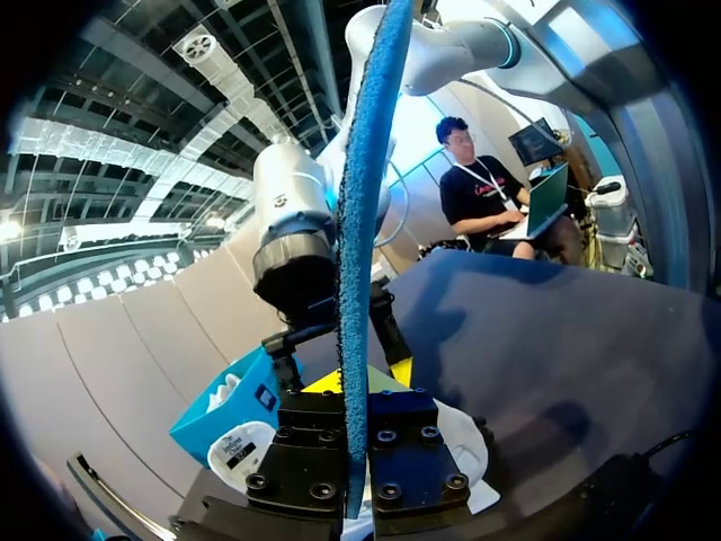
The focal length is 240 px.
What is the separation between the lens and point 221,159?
5.048 meters

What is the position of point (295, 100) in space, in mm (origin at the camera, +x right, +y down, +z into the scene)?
(-1636, -4578, 4853)

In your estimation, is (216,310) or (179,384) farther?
(216,310)

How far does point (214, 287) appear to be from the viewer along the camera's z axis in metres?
2.282

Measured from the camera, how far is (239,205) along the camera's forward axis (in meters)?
6.929

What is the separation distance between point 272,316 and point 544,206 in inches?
107.04

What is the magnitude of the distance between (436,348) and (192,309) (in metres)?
2.494

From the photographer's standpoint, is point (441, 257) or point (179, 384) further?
point (179, 384)

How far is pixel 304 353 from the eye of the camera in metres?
0.833

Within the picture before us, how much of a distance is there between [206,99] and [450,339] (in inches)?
212.92

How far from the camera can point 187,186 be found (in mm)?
4913

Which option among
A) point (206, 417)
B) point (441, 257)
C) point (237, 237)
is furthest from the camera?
point (237, 237)

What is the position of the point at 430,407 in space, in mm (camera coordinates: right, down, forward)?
(26, 47, 73)

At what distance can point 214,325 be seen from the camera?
2.151m

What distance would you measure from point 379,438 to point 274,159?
0.334m

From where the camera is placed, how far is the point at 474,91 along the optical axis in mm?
1745

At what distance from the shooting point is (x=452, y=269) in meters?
0.668

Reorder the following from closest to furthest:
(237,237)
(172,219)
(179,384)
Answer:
(179,384)
(237,237)
(172,219)

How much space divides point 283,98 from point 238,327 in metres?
5.424

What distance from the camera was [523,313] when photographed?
0.302 meters

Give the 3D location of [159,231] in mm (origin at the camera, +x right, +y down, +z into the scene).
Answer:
(-5552, -1238, 4855)

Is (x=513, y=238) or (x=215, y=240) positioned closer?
(x=513, y=238)

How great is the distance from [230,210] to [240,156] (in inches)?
80.90
